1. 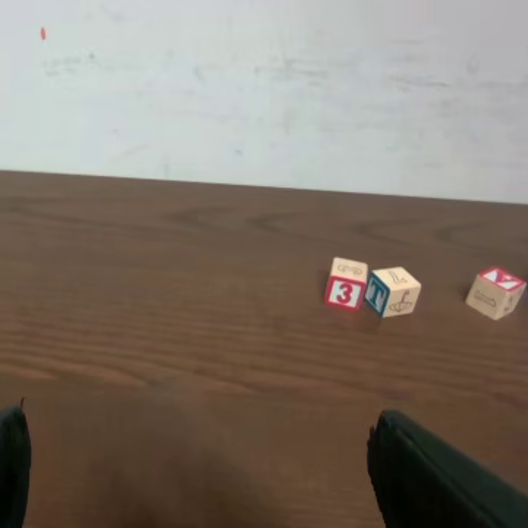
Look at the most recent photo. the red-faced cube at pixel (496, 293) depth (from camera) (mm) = 393
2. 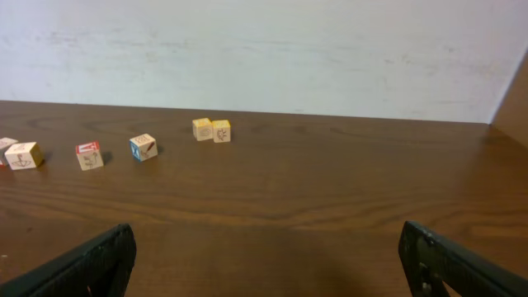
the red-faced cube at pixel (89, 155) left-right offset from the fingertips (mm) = left by 254
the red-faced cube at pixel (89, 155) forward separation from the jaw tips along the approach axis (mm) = 275
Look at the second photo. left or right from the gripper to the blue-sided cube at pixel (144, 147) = left
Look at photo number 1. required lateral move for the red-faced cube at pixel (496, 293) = right
